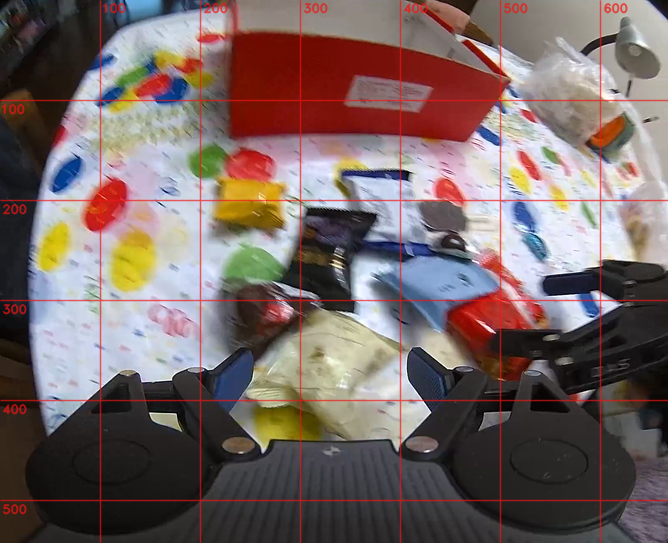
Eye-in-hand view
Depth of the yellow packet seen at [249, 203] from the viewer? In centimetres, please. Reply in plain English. About 20.6 centimeters.
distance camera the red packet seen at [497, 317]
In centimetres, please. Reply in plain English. Maybe 20.7 centimeters.
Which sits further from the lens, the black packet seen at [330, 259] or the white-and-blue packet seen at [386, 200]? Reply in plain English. The white-and-blue packet is deeper.
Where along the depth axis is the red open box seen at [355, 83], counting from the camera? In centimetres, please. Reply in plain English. I'd say 22.7 centimeters.
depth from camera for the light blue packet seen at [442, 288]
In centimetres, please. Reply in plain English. Depth: 20.3 centimeters.
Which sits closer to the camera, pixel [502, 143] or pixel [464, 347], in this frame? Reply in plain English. Pixel [464, 347] is nearer the lens.
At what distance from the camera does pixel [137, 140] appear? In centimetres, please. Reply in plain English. I'd say 23.2 centimeters.
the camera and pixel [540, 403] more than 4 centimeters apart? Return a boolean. True
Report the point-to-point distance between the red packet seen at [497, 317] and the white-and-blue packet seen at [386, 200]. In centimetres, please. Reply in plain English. Estimated: 12.5 centimeters.
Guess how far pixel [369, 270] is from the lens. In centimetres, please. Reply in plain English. Approximately 22.9 centimeters.
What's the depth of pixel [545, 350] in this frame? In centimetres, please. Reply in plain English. The depth is 14.9 centimeters.
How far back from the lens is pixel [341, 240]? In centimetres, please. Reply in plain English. 19.9 centimeters or so.
